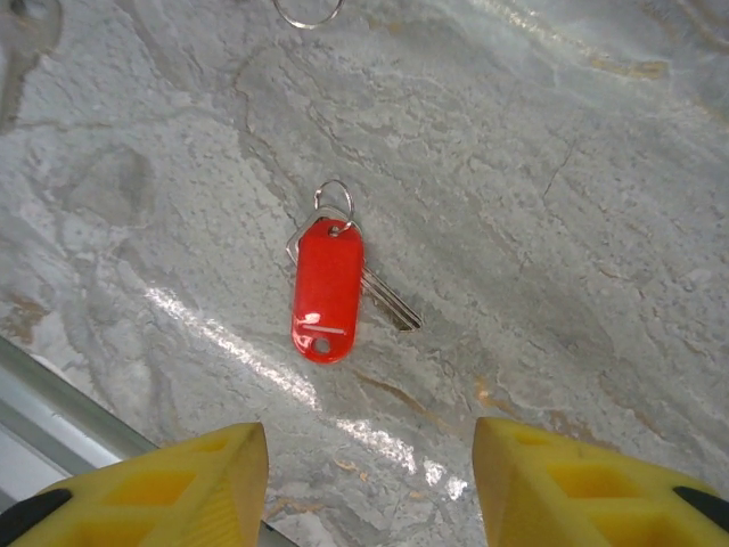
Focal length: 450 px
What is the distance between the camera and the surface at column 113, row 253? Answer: Around 16.3 cm.
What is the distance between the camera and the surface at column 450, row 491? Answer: Around 14.9 cm.
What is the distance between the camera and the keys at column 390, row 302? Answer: Around 15.1 cm.
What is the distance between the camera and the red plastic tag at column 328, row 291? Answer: Around 14.8 cm.
